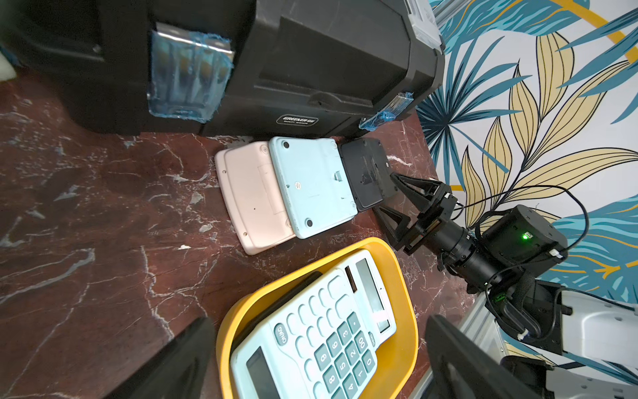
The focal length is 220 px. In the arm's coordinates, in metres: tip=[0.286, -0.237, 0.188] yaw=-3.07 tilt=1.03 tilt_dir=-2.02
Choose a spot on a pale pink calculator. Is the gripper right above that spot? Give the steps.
Pale pink calculator: at (249, 200)
Spot straight below the gripper: (208, 306)
Error right in the picture ≈ 0.020 m
Error up in the picture ≈ 0.102 m
Picture right, in the arm's axes = (cos(yaw), sin(yaw)) = (cos(-3.07), sin(-3.07)) = (-0.997, -0.072)
Picture up, in the arm's axes = (-sin(yaw), cos(yaw)) = (0.072, -0.997)
Move = error right × picture right + error up × picture up = 0.020 × (-0.997, -0.072) + 0.102 × (0.072, -0.997) = (-0.013, -0.103) m
Target = tip + move = (0.286, -0.237) + (-0.013, -0.103) = (0.273, -0.340) m
Distance to move = √((-0.013)² + (-0.103)²) = 0.104 m
Lined up (within 0.02 m)? 0.104 ≥ 0.02, so no
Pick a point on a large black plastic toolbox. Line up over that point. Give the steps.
Large black plastic toolbox: at (327, 68)
Spot straight below the gripper: (208, 306)
Error right in the picture ≈ 0.035 m
Error up in the picture ≈ 0.191 m
Picture right, in the arm's axes = (cos(yaw), sin(yaw)) = (cos(-3.07), sin(-3.07)) = (-0.997, -0.072)
Picture up, in the arm's axes = (-sin(yaw), cos(yaw)) = (0.072, -0.997)
Move = error right × picture right + error up × picture up = 0.035 × (-0.997, -0.072) + 0.191 × (0.072, -0.997) = (-0.021, -0.193) m
Target = tip + move = (0.286, -0.237) + (-0.021, -0.193) = (0.265, -0.430) m
Distance to move = √((-0.021)² + (-0.193)²) = 0.194 m
Already lined up (within 0.02 m)? 0.194 ≥ 0.02, so no
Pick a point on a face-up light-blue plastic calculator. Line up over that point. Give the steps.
Face-up light-blue plastic calculator: at (331, 338)
Spot straight below the gripper: (208, 306)
Error right in the picture ≈ 0.105 m
Error up in the picture ≈ -0.030 m
Picture right, in the arm's axes = (cos(yaw), sin(yaw)) = (cos(-3.07), sin(-3.07)) = (-0.997, -0.072)
Picture up, in the arm's axes = (-sin(yaw), cos(yaw)) = (0.072, -0.997)
Move = error right × picture right + error up × picture up = 0.105 × (-0.997, -0.072) + (-0.030) × (0.072, -0.997) = (-0.107, 0.022) m
Target = tip + move = (0.286, -0.237) + (-0.107, 0.022) = (0.179, -0.215) m
Distance to move = √((-0.107)² + 0.022²) = 0.109 m
Already lined up (within 0.02 m)? 0.109 ≥ 0.02, so no
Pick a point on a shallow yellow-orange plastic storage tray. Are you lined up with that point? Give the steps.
Shallow yellow-orange plastic storage tray: at (402, 311)
Spot straight below the gripper: (208, 306)
Error right in the picture ≈ 0.242 m
Error up in the picture ≈ -0.013 m
Picture right, in the arm's axes = (cos(yaw), sin(yaw)) = (cos(-3.07), sin(-3.07)) = (-0.997, -0.072)
Picture up, in the arm's axes = (-sin(yaw), cos(yaw)) = (0.072, -0.997)
Move = error right × picture right + error up × picture up = 0.242 × (-0.997, -0.072) + (-0.013) × (0.072, -0.997) = (-0.242, -0.004) m
Target = tip + move = (0.286, -0.237) + (-0.242, -0.004) = (0.044, -0.241) m
Distance to move = √((-0.242)² + (-0.004)²) = 0.242 m
Lined up (within 0.02 m)? 0.242 ≥ 0.02, so no
